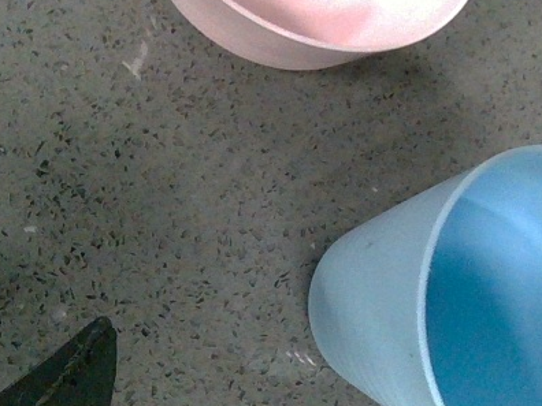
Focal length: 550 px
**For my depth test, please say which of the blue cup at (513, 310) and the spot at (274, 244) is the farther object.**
The spot at (274, 244).

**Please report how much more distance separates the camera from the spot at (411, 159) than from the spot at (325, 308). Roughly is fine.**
About 5 cm.

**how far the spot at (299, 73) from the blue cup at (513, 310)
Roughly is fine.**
About 11 cm.

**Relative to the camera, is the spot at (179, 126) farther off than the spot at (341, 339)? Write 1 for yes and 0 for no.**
1

